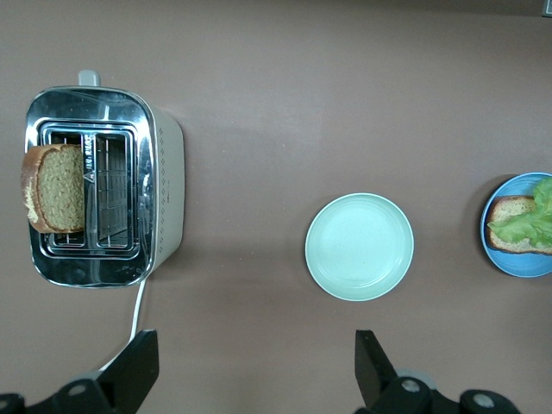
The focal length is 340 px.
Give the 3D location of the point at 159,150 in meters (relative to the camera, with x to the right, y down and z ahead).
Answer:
(-0.152, -0.077, 0.423)

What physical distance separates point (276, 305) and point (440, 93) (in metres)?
0.49

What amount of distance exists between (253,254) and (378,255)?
23.2 centimetres

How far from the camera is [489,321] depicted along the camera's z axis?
2.151ft

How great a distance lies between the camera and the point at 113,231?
43.8 centimetres

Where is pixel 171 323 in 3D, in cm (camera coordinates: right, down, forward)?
(-20.0, 20.9, 61.6)

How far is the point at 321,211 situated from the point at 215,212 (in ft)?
0.62

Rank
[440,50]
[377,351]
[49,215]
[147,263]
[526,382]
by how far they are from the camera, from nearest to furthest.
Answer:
[377,351] → [49,215] → [147,263] → [440,50] → [526,382]

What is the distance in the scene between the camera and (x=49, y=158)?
0.37 metres

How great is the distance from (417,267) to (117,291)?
0.56 m

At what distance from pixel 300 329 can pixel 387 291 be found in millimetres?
177

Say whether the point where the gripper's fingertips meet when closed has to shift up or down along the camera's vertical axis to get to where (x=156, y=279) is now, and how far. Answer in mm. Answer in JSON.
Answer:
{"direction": "down", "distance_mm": 62}

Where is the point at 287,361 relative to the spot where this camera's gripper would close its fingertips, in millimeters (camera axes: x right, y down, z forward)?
(27, 227, 474)

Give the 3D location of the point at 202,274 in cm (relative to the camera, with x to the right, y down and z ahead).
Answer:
(-14.0, 11.7, 61.0)

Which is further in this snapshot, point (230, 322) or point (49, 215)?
point (230, 322)

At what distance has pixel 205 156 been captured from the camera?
588 mm

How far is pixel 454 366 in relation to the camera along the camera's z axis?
0.66 m

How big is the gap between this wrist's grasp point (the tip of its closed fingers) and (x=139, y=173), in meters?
0.31

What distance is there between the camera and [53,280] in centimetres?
41.5

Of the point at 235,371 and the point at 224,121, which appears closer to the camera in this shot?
the point at 224,121

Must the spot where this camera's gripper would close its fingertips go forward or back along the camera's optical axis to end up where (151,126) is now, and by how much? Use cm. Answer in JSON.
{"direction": "forward", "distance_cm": 24.1}

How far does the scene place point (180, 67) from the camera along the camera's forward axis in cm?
56.9

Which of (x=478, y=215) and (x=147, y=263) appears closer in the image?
(x=147, y=263)

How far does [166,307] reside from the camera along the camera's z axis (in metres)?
0.61

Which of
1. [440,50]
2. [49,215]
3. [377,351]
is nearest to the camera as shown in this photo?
[377,351]

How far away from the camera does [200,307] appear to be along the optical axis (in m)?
0.62

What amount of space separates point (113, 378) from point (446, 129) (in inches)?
25.55
